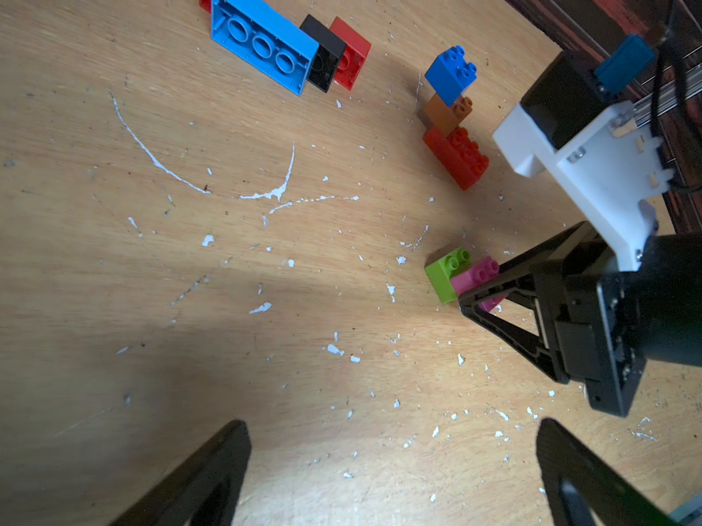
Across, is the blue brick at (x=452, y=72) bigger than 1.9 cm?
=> yes
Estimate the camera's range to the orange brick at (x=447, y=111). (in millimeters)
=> 257 mm
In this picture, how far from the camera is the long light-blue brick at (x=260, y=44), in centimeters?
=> 20.3 cm
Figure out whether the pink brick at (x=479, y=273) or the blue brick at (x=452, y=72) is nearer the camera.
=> the pink brick
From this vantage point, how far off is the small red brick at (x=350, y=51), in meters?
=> 0.232 m
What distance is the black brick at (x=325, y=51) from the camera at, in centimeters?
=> 21.8 cm
